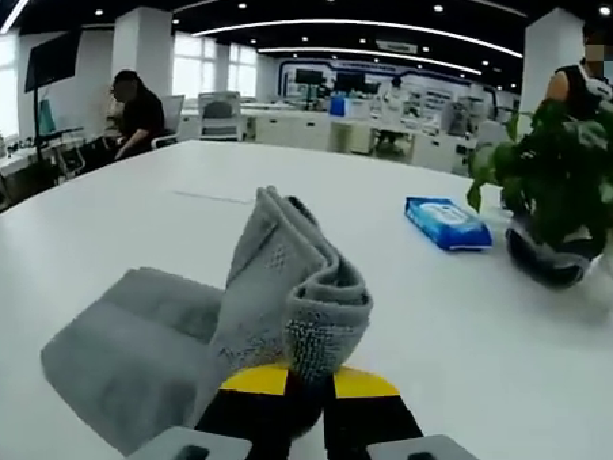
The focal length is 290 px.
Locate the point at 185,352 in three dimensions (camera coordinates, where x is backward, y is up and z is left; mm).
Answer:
(-222, -108, 107)

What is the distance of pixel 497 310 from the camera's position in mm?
294

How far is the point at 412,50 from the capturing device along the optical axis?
4.778 meters

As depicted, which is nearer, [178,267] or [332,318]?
[332,318]

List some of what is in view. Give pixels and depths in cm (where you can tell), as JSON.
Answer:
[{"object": "potted green plant", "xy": [563, 187]}, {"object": "blue wipes packet", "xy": [446, 224], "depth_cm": 43.7}, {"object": "towel", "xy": [292, 291]}]

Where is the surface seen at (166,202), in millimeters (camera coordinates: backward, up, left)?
(-534, 55, 286)

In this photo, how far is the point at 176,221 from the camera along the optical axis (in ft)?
1.495

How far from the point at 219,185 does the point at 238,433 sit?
2.063 feet

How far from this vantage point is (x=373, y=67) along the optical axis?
515.7 centimetres

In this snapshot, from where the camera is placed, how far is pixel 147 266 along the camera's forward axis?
13.13 inches

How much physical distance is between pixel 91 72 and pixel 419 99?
19.469ft

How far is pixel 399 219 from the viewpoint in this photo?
535mm

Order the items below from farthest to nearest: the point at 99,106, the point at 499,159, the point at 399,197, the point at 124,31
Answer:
the point at 99,106
the point at 124,31
the point at 399,197
the point at 499,159

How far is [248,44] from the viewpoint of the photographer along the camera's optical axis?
515.9 centimetres

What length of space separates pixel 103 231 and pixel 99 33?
15.498ft

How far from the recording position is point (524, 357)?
22.0 cm

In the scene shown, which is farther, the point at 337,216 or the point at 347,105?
the point at 347,105

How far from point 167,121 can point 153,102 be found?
19.8 centimetres
